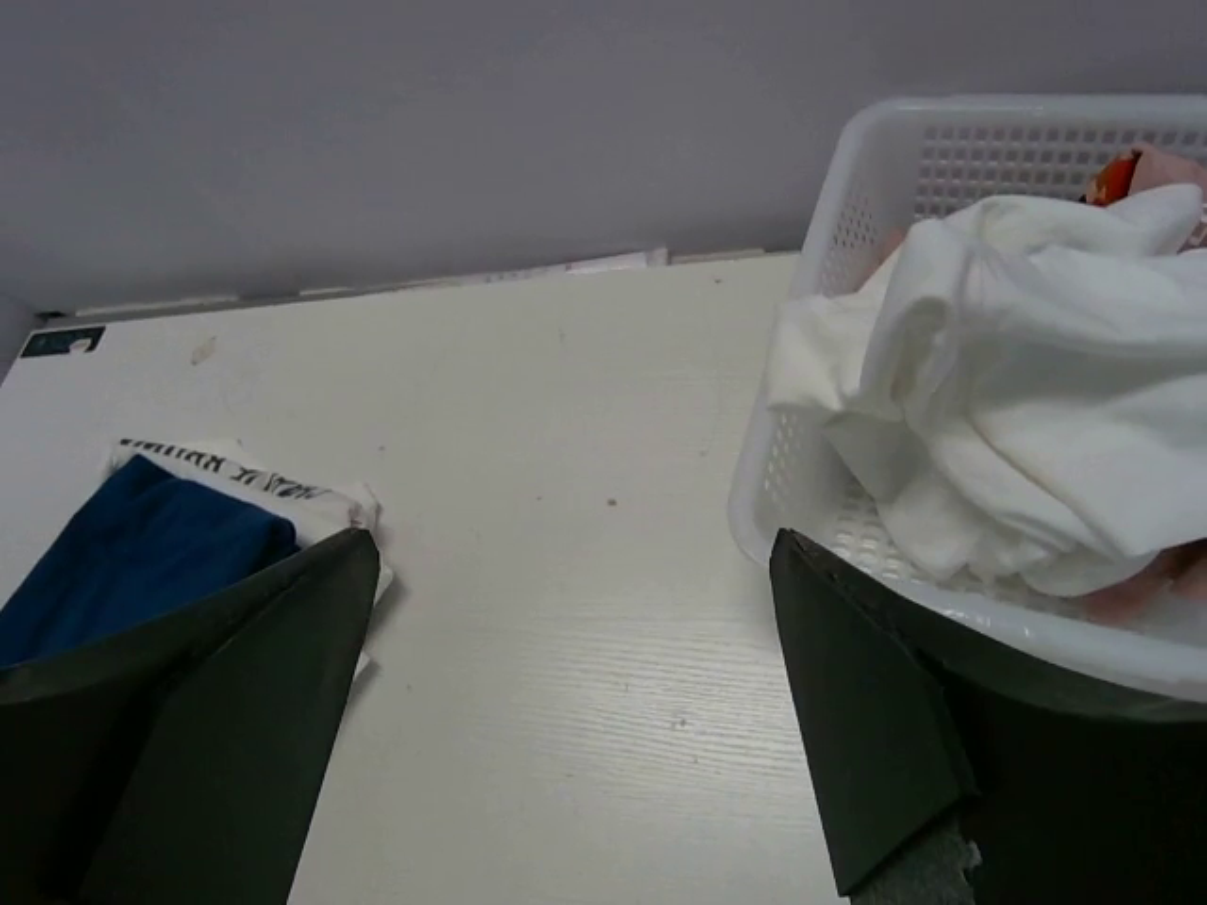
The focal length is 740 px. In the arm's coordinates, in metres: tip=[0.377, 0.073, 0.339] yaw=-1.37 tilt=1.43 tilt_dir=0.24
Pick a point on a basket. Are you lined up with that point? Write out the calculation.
Basket: pixel (810, 493)
Going straight down, the gripper lands at: (751, 777)
Gap right in the image ≈ 0.054 m
Gap up in the image ≈ 0.155 m
Image right, in the arm's axes = (cos(yaw), sin(yaw)) = (cos(-1.37), sin(-1.37)) = (0.199, -0.980)
Image up, in the arm's axes = (-sin(yaw), cos(yaw)) = (0.980, 0.199)
Move = gap right × image right + gap up × image up = 0.054 × (0.199, -0.980) + 0.155 × (0.980, 0.199) = (0.163, -0.022) m
Target = tip + move = (0.377, 0.073) + (0.163, -0.022) = (0.540, 0.051) m
Distance to move = √(0.163² + (-0.022)²) = 0.164 m
Lined up (within 0.02 m)? 0.164 ≥ 0.02, so no
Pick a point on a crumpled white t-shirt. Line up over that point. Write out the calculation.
Crumpled white t-shirt: pixel (1000, 379)
Going straight down, the gripper lands at: (751, 777)
Gap right in the image ≈ 0.144 m
Gap up in the image ≈ 0.146 m
Image right, in the arm's axes = (cos(yaw), sin(yaw)) = (cos(-1.37), sin(-1.37)) = (0.199, -0.980)
Image up, in the arm's axes = (-sin(yaw), cos(yaw)) = (0.980, 0.199)
Move = gap right × image right + gap up × image up = 0.144 × (0.199, -0.980) + 0.146 × (0.980, 0.199) = (0.172, -0.112) m
Target = tip + move = (0.377, 0.073) + (0.172, -0.112) = (0.549, -0.039) m
Distance to move = √(0.172² + (-0.112)²) = 0.205 m
Lined up before moving (within 0.02 m)? 0.205 ≥ 0.02, so no
